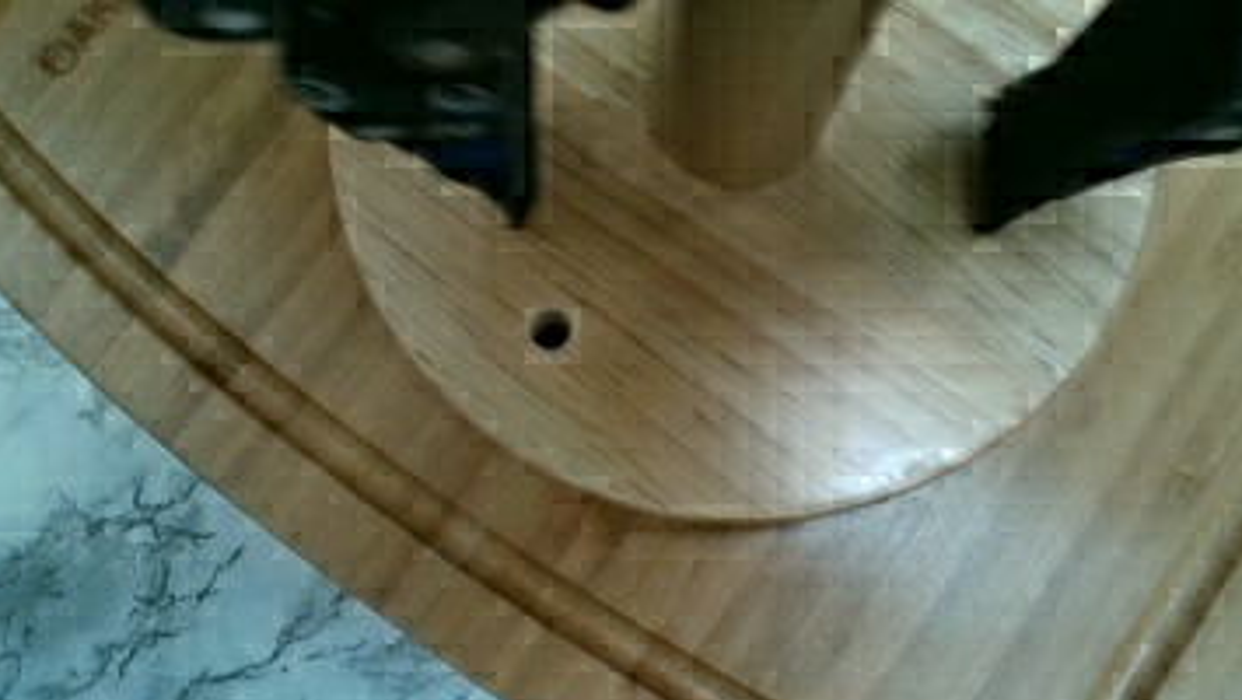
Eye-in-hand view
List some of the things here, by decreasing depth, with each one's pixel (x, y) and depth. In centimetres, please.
round wooden board: [837, 334], 18.1 cm
wooden cylinder: [739, 92], 15.4 cm

